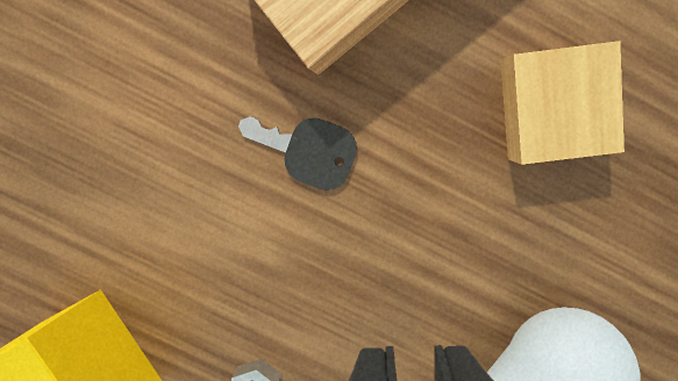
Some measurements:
side-to-side offset of the key seen at [308, 150] from fingertips
Measure in cm. Tell me briefly.
3 cm to the left, approximately.
Is it an upward or downward move in the gripper's image to point at the bulb seen at [564, 375]? Answer in a sentence.
It's down.
Does the end effector need a leftward or rightward shift to align with the bulb seen at [564, 375]? Tell me briefly.
Confirmed: right.
What left/right and up/down correction puts the block seen at [563, 102] dead ahead of the jaws? Measure in cm. Reply in plain English.
6 cm to the right and 6 cm up, then it's aligned.
I need the approach-axis distance from the fingertips to the bulb seen at [564, 375]. Measure in cm. Tell me briefly.
Looks like 5 cm.
Which direction and how far sideways to align the fingertips with the surface at [342, 84]? Measure in cm. Tell me briefly.
Maybe 2 cm to the left.
